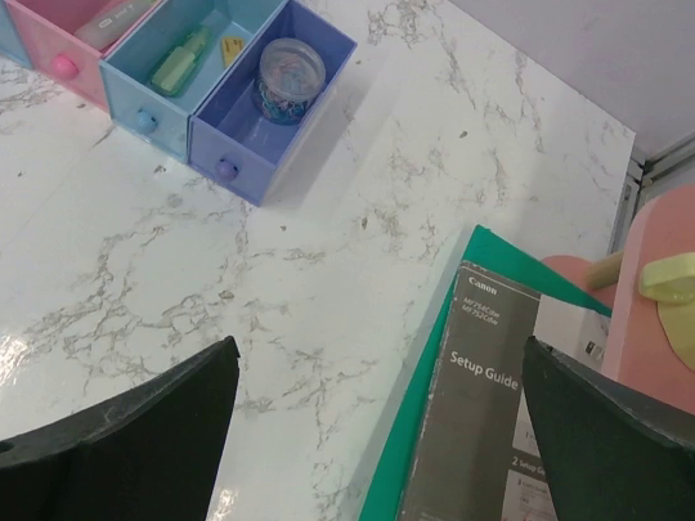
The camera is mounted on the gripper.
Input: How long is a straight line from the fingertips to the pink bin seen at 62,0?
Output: 442 mm
